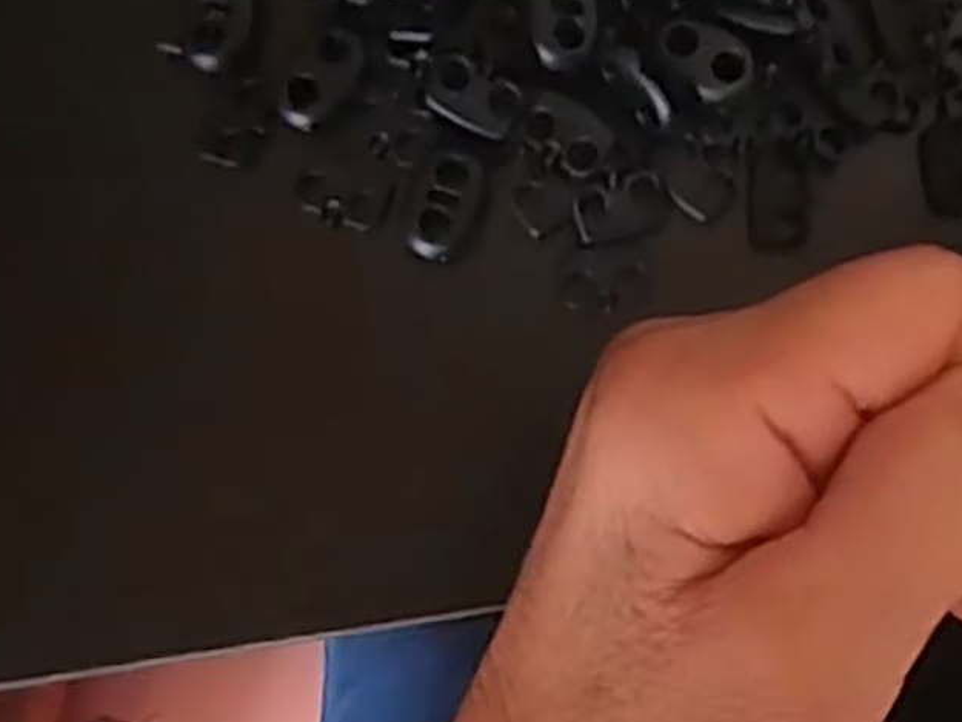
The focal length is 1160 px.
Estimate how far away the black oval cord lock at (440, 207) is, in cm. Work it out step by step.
Opposite edges: (459, 151), (432, 262)
Physical size ≈ 2.2 cm
Size in the image = √((459 − 432)² + (262 − 151)²) = 114 px
Distance from the camera = focal length × physical size / size in the image = 1160 × 2.2 / 114 = 22.4 cm
